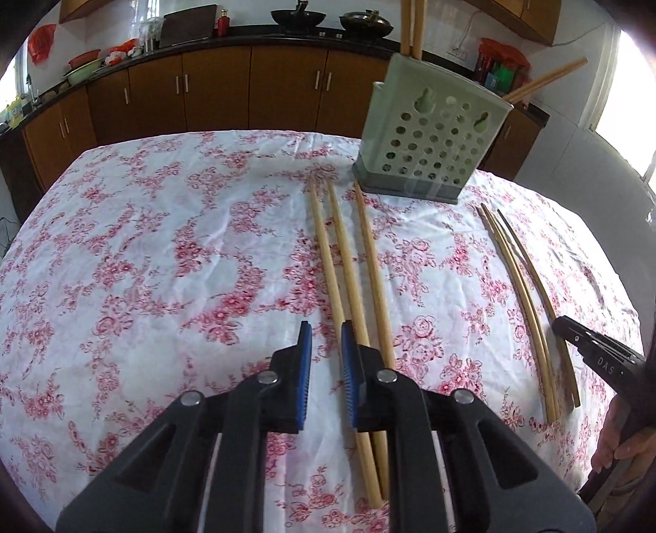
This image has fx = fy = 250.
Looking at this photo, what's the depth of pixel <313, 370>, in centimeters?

13.2 cm.

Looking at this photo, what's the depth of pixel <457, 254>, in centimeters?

21.3 cm.

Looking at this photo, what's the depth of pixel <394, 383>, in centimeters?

7.2 cm.

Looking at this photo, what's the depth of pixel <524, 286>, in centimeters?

19.9 cm.

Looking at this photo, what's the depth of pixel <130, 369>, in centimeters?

10.8 cm.

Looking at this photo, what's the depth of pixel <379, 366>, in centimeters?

8.5 cm.

